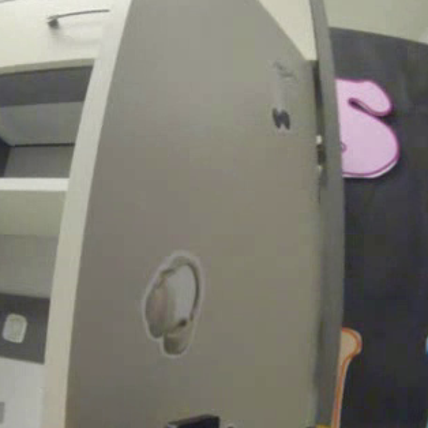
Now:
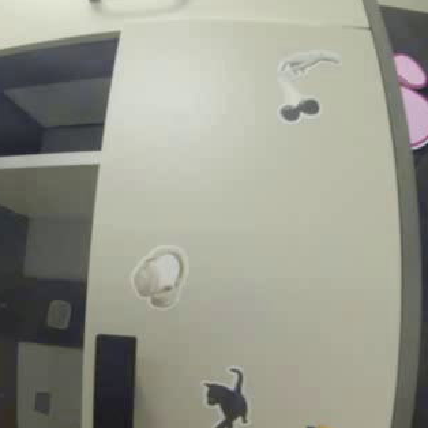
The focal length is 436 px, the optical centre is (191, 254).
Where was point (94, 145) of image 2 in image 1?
[61, 166]
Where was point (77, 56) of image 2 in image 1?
[37, 81]
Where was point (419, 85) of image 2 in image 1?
[382, 112]
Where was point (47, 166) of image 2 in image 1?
[13, 190]
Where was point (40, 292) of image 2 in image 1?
out of view
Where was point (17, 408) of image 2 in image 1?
out of view
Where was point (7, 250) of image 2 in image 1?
out of view
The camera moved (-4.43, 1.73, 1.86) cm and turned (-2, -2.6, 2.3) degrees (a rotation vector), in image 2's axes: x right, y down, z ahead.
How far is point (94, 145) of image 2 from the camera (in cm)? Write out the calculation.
Same point in image 1: (61, 166)
Lens distortion: too large to triangulate
Depth by eye: about 69.1 cm
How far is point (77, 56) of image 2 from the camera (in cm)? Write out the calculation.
Same point in image 1: (37, 81)
Lens distortion: too large to triangulate
Depth by eye: about 46.6 cm
